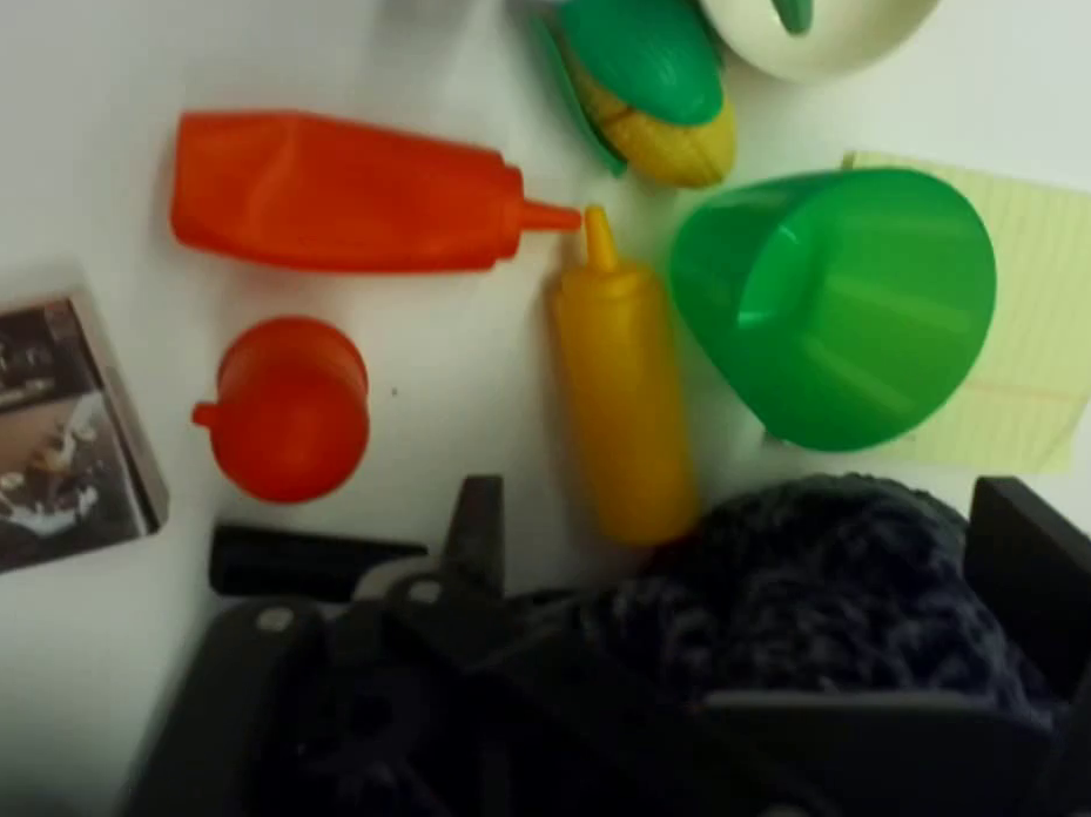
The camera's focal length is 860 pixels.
Operator: If a cloth were dragged sideways across the view toward the right, which would be the final one it met, the yellow bottle at pixel <621, 380> or the green cup at pixel <829, 263>?
1: the yellow bottle
2: the green cup
Robot: 2
Operator: To push the green cup at pixel <829, 263> toward the yellow bottle at pixel <621, 380>, which side of the green cup at pixel <829, 263> does my hand go on, right or left, from the camera's view?
1: right
2: left
Robot: 1
